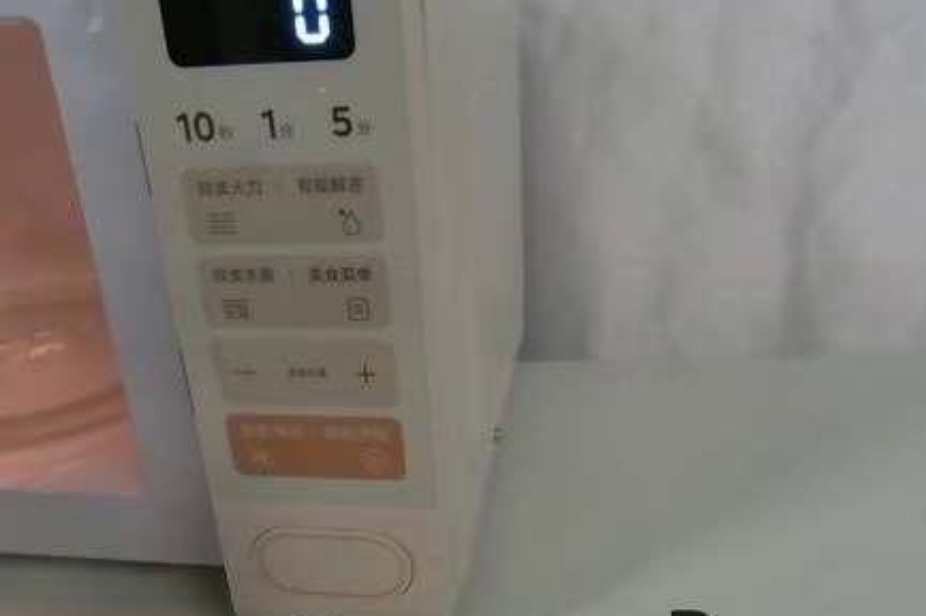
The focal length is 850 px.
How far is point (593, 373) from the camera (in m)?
0.510
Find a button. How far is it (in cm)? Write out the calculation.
Position in the image: (330, 567)
Endpoints: (259, 563), (413, 563)
Size in pixels = 413 − 259 = 154 px
Actual size ≈ 5.5 cm
Depth = focal length × actual size ÷ size in pixels = 850 × 5.5 ÷ 154 = 30.4 cm
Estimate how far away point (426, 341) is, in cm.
25.0
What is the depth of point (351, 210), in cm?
23.6
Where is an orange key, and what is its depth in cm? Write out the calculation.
Position in the image: (317, 452)
Endpoints: (232, 448), (403, 448)
Size in pixels = 403 − 232 = 171 px
Actual size ≈ 5.7 cm
Depth = focal length × actual size ÷ size in pixels = 850 × 5.7 ÷ 171 = 28.3 cm
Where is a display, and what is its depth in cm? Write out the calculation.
Position in the image: (259, 16)
Endpoints: (160, 21), (350, 9)
Size in pixels = √((350 − 160)² + (21 − 9)²) = 190 px
Actual size ≈ 5.2 cm
Depth = focal length × actual size ÷ size in pixels = 850 × 5.2 ÷ 190 = 23.3 cm
